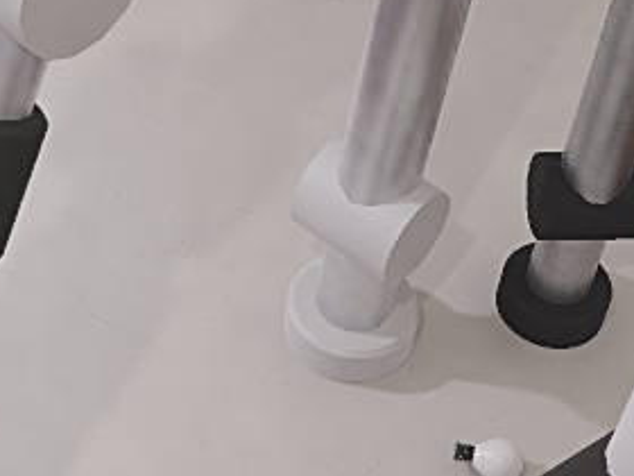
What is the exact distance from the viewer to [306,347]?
3.595 feet

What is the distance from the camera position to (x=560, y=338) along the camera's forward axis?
113.2 cm

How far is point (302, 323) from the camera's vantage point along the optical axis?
1.094 meters

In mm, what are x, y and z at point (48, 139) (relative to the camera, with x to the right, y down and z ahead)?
(-220, -80, 1238)

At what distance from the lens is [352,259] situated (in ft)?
3.360

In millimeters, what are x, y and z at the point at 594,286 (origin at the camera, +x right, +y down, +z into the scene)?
(204, 35, 1143)

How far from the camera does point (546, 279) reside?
1.117 metres

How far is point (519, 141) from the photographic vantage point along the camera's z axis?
4.226ft

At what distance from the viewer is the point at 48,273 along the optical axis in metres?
1.146

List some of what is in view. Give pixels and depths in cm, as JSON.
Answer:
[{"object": "bulb", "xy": [492, 459], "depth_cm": 104.4}]

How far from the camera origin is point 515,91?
4.359 feet
